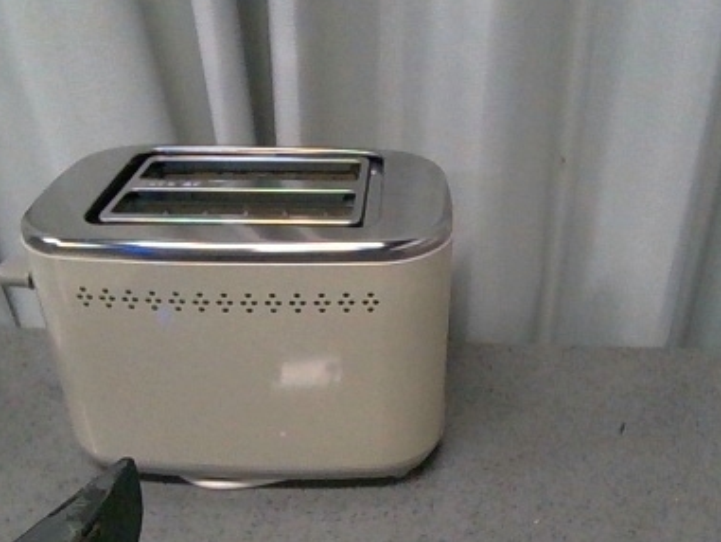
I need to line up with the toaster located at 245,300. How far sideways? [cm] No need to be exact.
8 cm left

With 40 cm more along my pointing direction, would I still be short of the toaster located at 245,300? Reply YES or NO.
NO

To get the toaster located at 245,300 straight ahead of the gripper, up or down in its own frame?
down

